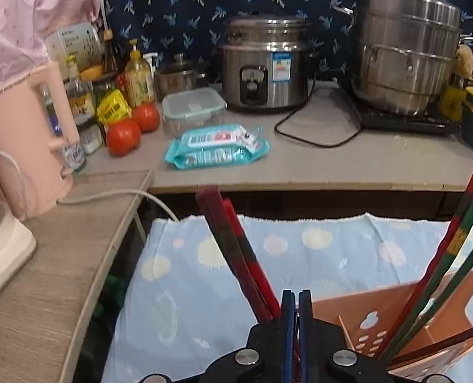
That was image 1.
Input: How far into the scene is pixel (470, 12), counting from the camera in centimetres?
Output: Around 65.7 cm.
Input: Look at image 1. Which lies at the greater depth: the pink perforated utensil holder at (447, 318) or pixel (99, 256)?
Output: Pixel (99, 256).
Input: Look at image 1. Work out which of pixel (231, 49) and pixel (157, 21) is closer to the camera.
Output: Pixel (231, 49).
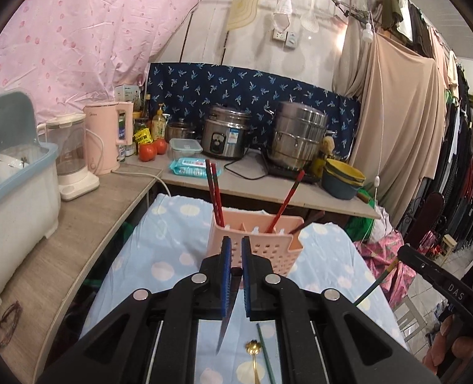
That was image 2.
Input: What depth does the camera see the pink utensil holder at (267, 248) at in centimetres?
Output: Around 31.9 cm.
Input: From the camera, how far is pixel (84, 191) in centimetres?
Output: Around 41.3 cm.
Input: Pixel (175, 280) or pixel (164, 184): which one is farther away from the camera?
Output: Pixel (164, 184).
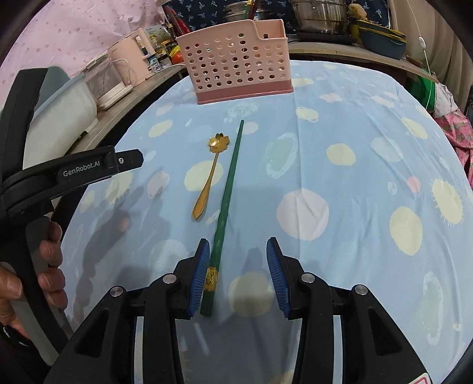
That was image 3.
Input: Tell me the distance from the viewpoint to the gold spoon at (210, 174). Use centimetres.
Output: Around 20.2 cm.
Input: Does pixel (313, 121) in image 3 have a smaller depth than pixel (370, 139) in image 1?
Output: Yep.
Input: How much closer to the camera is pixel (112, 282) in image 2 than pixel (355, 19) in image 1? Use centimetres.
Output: 33.2 cm.
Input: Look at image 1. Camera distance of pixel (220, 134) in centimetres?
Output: Around 60.7 cm.
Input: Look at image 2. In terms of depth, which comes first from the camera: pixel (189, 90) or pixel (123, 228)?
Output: Pixel (123, 228).
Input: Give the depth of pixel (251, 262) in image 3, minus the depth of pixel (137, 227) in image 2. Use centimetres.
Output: -30.1 cm.
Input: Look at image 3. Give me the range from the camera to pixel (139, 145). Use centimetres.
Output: Around 29.2 cm.
